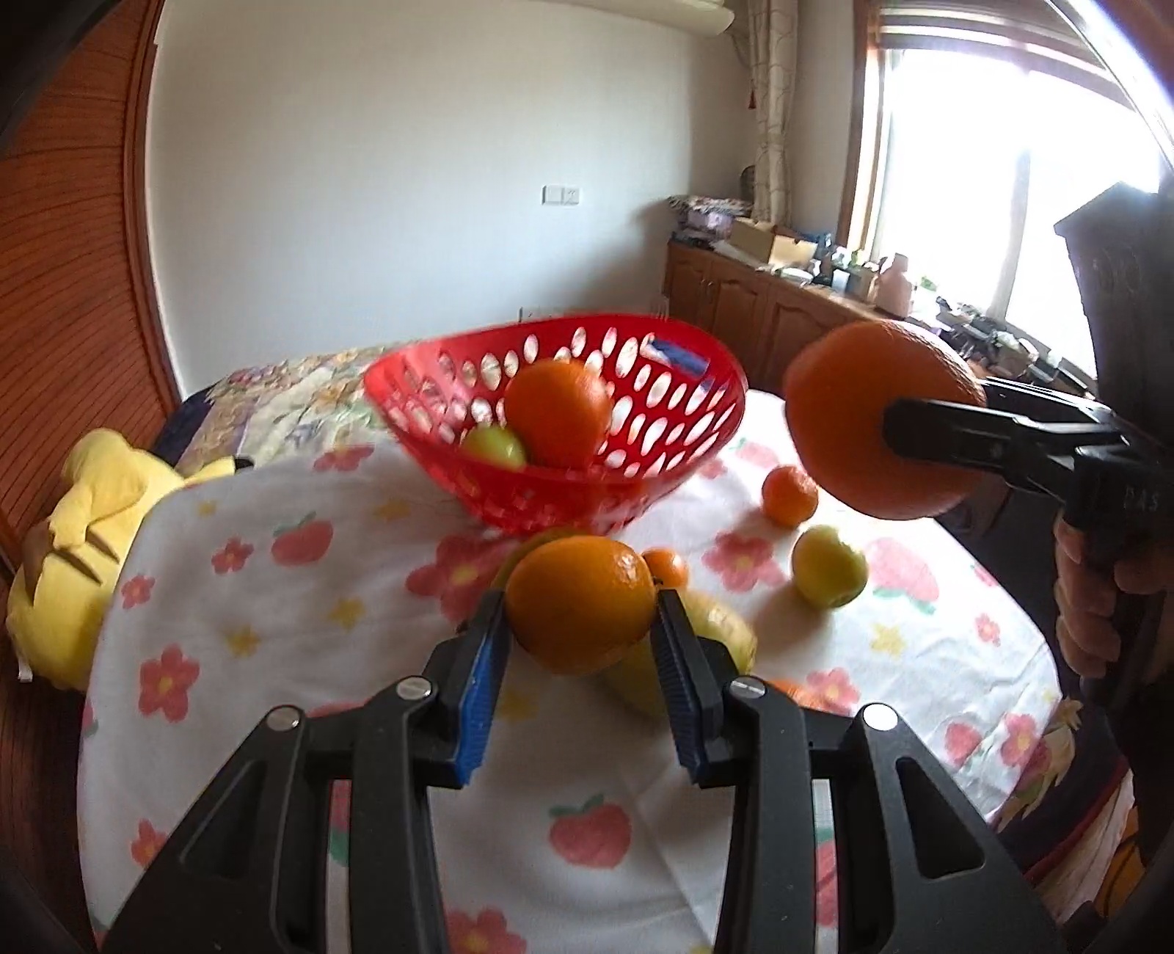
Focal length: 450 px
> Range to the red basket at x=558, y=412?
around 11.9 in
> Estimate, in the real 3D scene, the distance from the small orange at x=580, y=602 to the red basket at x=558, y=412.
around 8.6 in
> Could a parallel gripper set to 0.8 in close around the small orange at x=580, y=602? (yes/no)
no
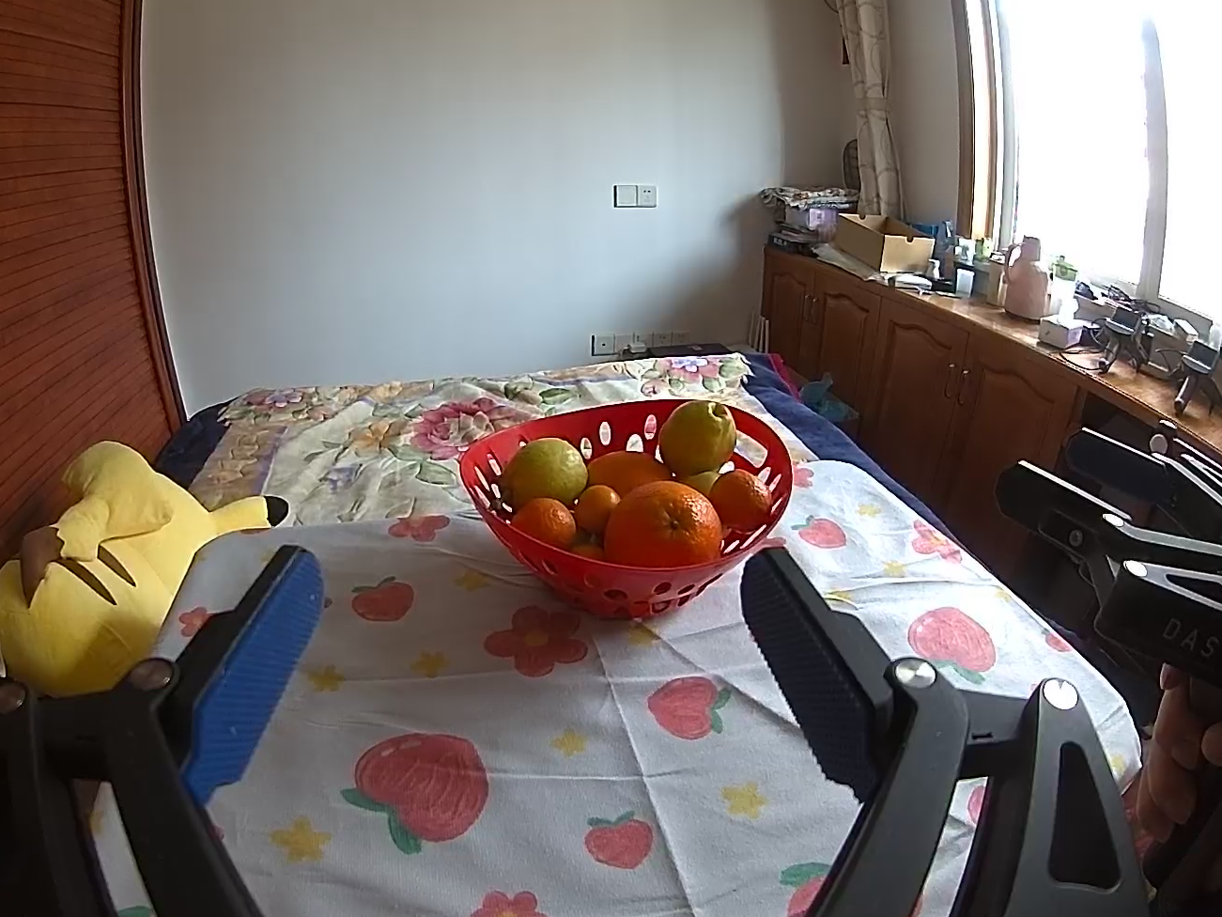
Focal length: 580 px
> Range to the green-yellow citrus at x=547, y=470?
around 16.6 in
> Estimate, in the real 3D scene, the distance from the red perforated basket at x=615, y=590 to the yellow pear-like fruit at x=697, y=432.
around 6.0 in
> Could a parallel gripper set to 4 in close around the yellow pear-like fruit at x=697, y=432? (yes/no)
yes
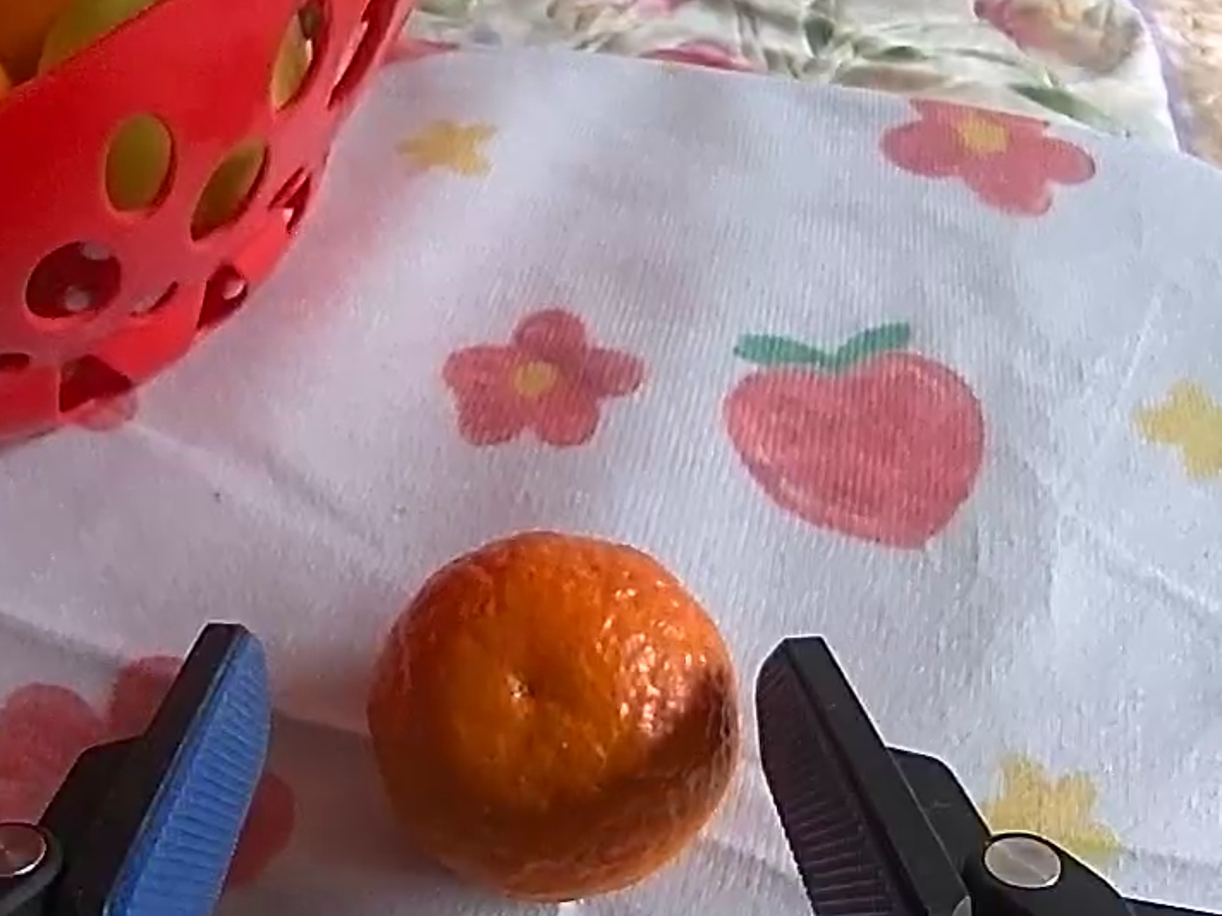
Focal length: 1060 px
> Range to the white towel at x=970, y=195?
around 8.9 in
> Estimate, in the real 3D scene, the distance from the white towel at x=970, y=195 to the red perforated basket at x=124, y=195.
around 7.2 in
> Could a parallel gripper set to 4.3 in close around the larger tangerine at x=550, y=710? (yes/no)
yes
